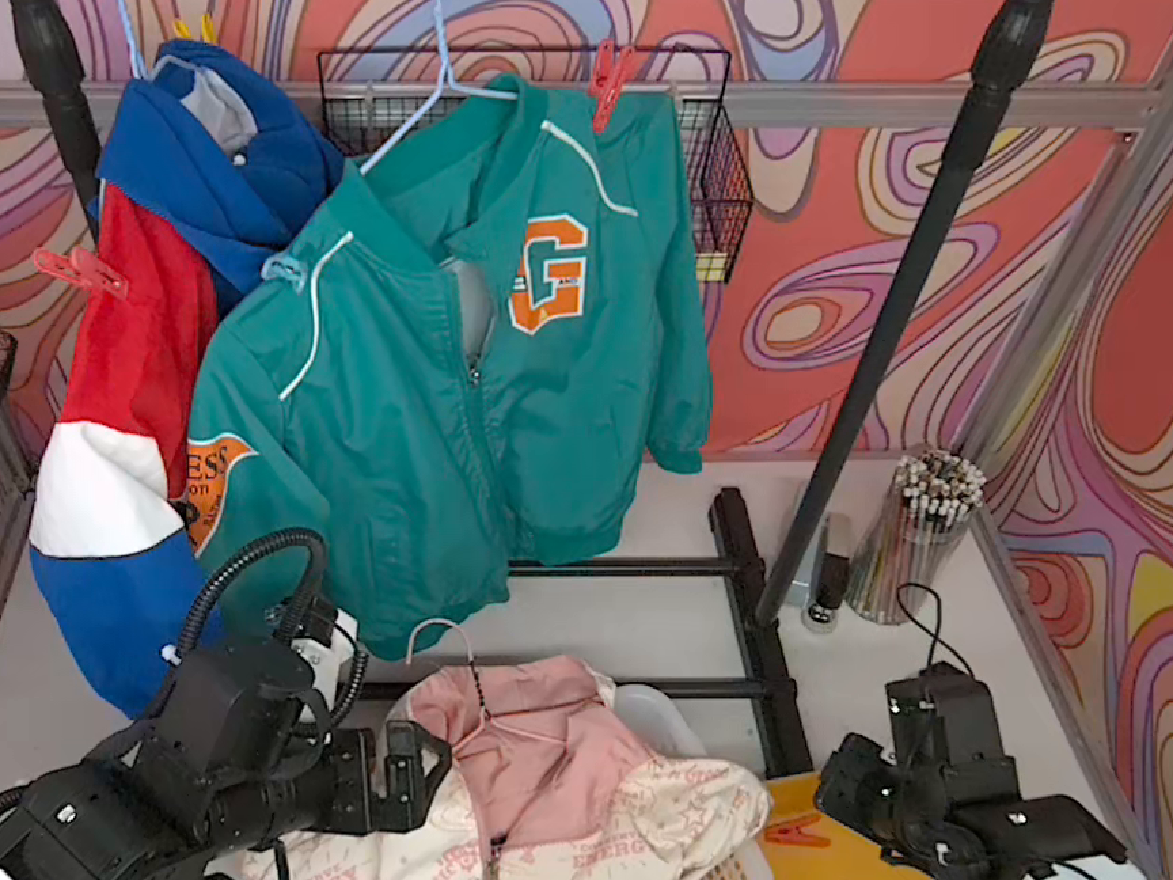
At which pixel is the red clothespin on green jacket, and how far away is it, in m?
(611, 60), 0.911 m
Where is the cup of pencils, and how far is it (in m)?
(933, 496), 0.946 m
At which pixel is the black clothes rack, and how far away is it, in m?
(771, 595), 0.999 m
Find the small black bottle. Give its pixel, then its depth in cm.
(832, 581), 105.1 cm
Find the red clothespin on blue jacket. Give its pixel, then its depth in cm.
(98, 275), 54.6 cm
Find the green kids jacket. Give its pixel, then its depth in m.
(473, 359), 0.736 m
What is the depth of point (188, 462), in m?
0.643
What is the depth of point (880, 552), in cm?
102.7
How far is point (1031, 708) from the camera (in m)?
1.024
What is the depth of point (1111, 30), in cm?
88.5
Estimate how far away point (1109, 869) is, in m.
0.554
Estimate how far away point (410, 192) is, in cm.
64.4
